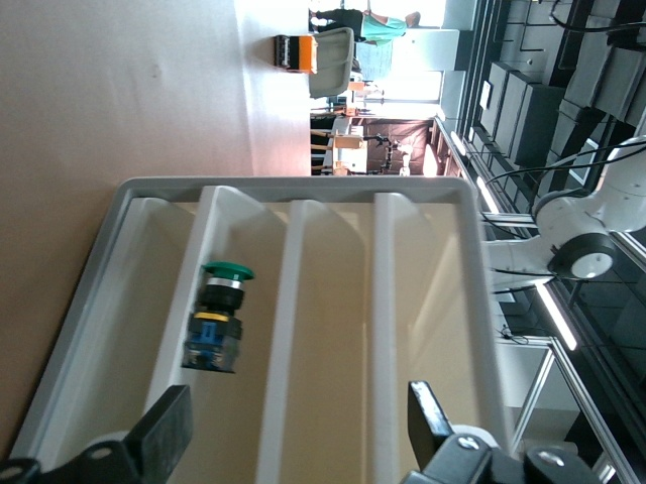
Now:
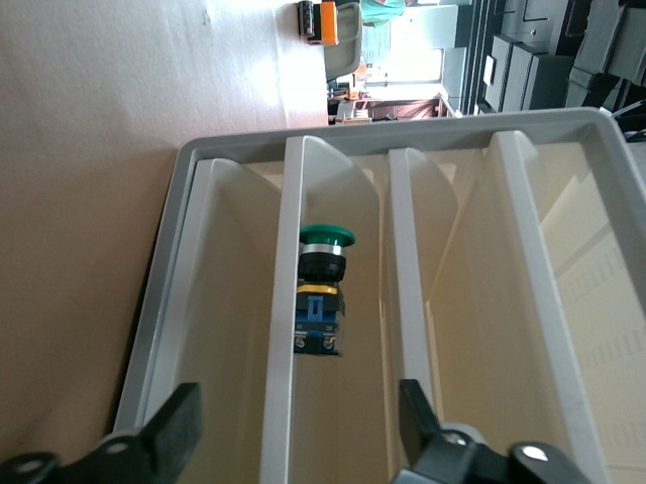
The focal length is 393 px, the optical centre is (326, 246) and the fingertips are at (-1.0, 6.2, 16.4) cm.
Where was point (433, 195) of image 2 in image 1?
[335, 237]
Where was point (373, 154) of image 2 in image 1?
[283, 202]
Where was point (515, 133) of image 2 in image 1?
[392, 195]
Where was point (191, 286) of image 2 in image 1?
[110, 305]
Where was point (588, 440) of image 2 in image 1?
[389, 452]
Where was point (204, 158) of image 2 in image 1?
[138, 196]
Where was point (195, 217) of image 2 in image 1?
[122, 246]
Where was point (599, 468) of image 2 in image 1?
[390, 474]
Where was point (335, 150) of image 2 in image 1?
[248, 197]
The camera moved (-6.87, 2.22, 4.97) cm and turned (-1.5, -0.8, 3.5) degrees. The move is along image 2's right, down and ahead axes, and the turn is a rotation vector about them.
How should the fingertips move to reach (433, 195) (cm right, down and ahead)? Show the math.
Match in image 1: (335, 237)
Lens distortion: small
With the camera's turn undone = (335, 237) rotated by (1.5, 0.8, -3.5) degrees = (340, 226)
Disparity in x = 340 - 433 = -93 px
Pixels from centre = 340 - 326 = 14 px
Depth = (focal length * move right - pixels from centre * move ahead) / disparity = (393 * (-6.87) - 14 * 4.97) / (-93) = (-2699.91 - 69.58) / (-93) = -2769.49 / (-93) = 29.8 cm
Right of the camera = (x - centre x) * depth / focal length = (433 - 326) * 29.8 / 393 = 8.1 cm
Down from the camera = (y - centre y) * depth / focal length = (195 - 246) * 29.8 / 393 = -3.9 cm
Offset = (right, down, depth) - fingertips = (8.1, -3.9, 29.8) - (-1.0, 6.2, 16.4) = (9.1, -10.1, 13.4) cm
Between the fingers? no
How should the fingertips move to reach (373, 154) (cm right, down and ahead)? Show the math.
Match in image 1: (283, 202)
Lens distortion: small
With the camera's turn undone = (283, 202) rotated by (1.5, 0.8, -3.5) degrees = (285, 194)
Disparity in x = 285 - 373 = -88 px
Pixels from centre = 285 - 326 = -41 px
Depth = (focal length * move right - pixels from centre * move ahead) / disparity = (393 * (-6.87) - (-41) * 4.97) / (-88) = (-2699.91 - (-203.77)) / (-88) = -2496.14 / (-88) = 28.4 cm
Right of the camera = (x - centre x) * depth / focal length = (373 - 326) * 28.4 / 393 = 3.4 cm
Down from the camera = (y - centre y) * depth / focal length = (154 - 246) * 28.4 / 393 = -6.6 cm
Offset = (right, down, depth) - fingertips = (3.4, -6.6, 28.4) - (-1.0, 6.2, 16.4) = (4.4, -12.8, 12.0) cm
Between the fingers? no
